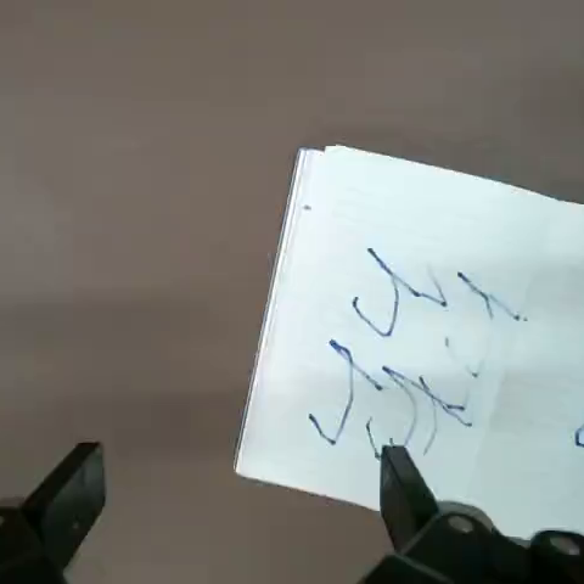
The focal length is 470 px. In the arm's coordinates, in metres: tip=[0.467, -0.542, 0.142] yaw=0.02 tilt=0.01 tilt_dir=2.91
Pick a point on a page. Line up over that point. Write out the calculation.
Page: pixel (409, 262)
Spot straight below the gripper: (262, 351)
Offset right in the picture ≈ 0.088 m
Offset up in the picture ≈ 0.055 m
Picture right, in the arm's axes = (cos(yaw), sin(yaw)) = (cos(0.02), sin(0.02)) = (1.000, 0.020)
Picture up, in the arm's axes = (-sin(yaw), cos(yaw)) = (-0.020, 1.000)
Move = offset right × picture right + offset up × picture up = 0.088 × (1.000, 0.020) + 0.055 × (-0.020, 1.000) = (0.087, 0.057) m
Target = tip + move = (0.467, -0.542) + (0.087, 0.057) = (0.554, -0.485) m
Distance to move = √(0.087² + 0.057²) = 0.104 m
Lined up before moving (within 0.02 m)? 0.104 ≥ 0.02, so no
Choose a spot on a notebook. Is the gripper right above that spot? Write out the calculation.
Notebook: pixel (464, 319)
Spot straight below the gripper: (262, 351)
Offset right in the picture ≈ 0.121 m
Offset up in the picture ≈ 0.022 m
Picture right, in the arm's axes = (cos(yaw), sin(yaw)) = (cos(0.02), sin(0.02)) = (1.000, 0.020)
Picture up, in the arm's axes = (-sin(yaw), cos(yaw)) = (-0.020, 1.000)
Move = offset right × picture right + offset up × picture up = 0.121 × (1.000, 0.020) + 0.022 × (-0.020, 1.000) = (0.121, 0.024) m
Target = tip + move = (0.467, -0.542) + (0.121, 0.024) = (0.588, -0.518) m
Distance to move = √(0.121² + 0.024²) = 0.123 m
Lined up (within 0.02 m)? 0.123 ≥ 0.02, so no
